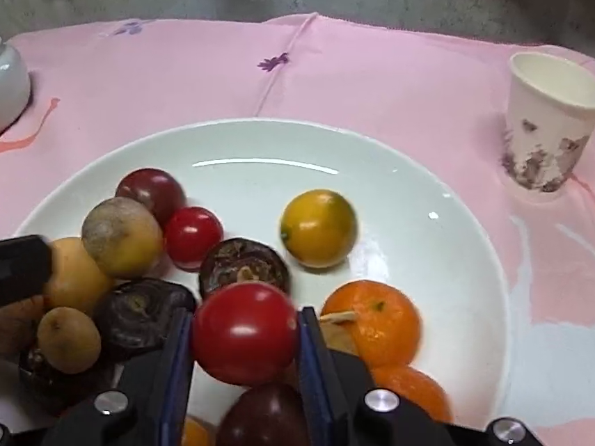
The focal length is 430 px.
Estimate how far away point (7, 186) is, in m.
0.298
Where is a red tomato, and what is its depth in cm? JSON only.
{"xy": [245, 342], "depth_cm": 10.5}
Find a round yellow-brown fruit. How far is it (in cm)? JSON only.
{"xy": [122, 236], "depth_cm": 19.0}
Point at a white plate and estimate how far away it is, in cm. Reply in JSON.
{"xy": [254, 136], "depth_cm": 27.3}
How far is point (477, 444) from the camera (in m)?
0.069
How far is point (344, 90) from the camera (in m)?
0.334
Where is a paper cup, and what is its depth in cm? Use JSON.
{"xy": [553, 129], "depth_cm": 20.1}
